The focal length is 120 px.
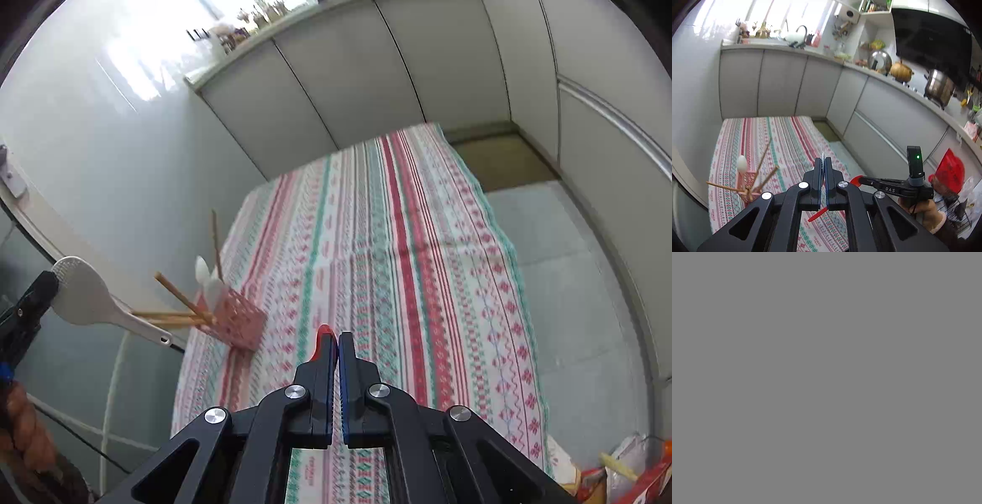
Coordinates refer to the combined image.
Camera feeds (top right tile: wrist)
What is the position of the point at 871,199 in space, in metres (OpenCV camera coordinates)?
(0.033, 0.047, 0.067)

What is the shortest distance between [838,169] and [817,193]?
0.48m

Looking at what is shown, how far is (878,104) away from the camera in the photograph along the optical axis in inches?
32.78

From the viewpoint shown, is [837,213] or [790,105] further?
[790,105]

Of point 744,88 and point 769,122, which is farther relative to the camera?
point 744,88

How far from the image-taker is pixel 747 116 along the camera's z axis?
101.5cm

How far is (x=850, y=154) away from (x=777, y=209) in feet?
3.80

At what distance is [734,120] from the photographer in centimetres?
57.9

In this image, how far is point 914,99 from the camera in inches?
22.18

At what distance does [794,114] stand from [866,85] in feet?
2.60

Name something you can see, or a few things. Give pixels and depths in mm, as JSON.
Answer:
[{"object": "red spoon", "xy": [855, 180], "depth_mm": 273}, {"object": "white spoon", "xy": [742, 164], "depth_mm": 269}]

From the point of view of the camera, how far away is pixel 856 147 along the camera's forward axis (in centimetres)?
107.5

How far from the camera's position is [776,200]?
6.6 cm

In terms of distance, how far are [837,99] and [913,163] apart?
46.66 inches

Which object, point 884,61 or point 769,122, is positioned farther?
point 884,61

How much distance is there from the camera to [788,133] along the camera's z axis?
652 millimetres

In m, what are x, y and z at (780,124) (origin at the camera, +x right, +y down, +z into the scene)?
(-0.263, -0.039, 0.695)

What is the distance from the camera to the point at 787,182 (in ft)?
1.33
